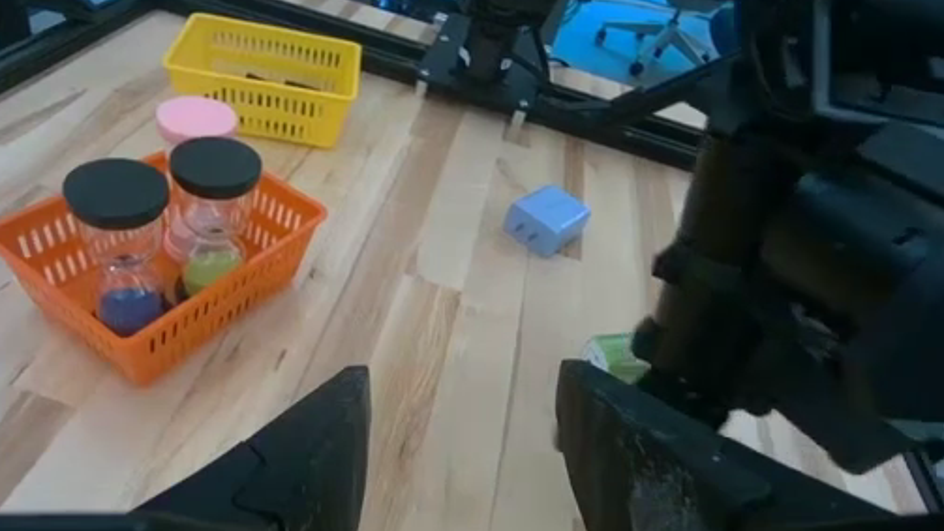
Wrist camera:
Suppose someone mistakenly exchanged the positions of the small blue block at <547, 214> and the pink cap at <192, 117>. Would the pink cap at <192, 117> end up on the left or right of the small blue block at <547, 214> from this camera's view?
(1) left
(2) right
2
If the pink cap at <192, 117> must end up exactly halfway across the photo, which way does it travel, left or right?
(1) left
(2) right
2
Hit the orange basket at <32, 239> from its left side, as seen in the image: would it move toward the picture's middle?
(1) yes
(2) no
1
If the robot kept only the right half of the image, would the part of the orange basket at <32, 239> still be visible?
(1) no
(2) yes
1
